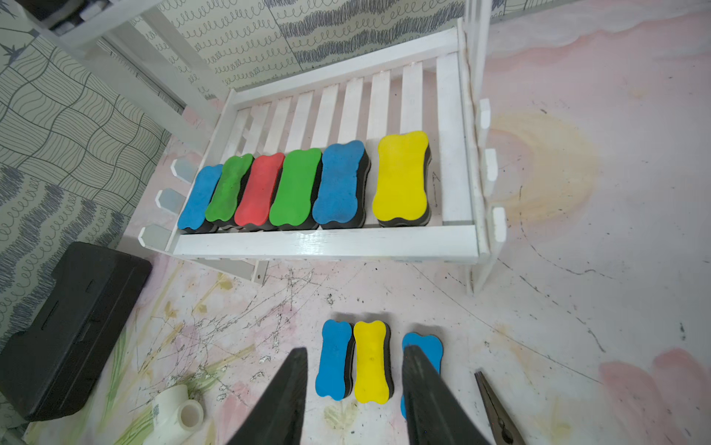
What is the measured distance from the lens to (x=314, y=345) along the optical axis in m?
0.306

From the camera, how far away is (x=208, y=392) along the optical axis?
33.1 cm

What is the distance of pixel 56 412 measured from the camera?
1.198 feet

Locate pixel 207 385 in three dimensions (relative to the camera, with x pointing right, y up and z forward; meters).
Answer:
(-0.195, -0.211, 0.336)

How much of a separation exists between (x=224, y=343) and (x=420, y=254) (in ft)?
1.076

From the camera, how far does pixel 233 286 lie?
38.7 centimetres

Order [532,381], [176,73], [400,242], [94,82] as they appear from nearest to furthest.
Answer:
[400,242]
[532,381]
[176,73]
[94,82]

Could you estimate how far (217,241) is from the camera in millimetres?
231

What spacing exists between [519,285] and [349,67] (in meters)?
0.280

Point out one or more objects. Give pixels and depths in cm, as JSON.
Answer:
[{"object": "table", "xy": [577, 308], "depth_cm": 23.4}, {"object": "white two-tier shelf", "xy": [327, 243], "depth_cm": 19.0}]

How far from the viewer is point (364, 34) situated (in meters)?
0.494

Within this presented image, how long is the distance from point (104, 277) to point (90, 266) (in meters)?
0.055

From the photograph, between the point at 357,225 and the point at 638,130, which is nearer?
the point at 357,225

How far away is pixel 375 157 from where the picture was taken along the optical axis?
0.714 ft

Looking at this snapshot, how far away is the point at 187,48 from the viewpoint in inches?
10.73

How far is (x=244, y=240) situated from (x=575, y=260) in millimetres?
321

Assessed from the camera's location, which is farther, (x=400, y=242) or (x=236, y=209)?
(x=236, y=209)

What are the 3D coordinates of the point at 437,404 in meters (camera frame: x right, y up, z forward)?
(0.023, -0.046, 0.066)
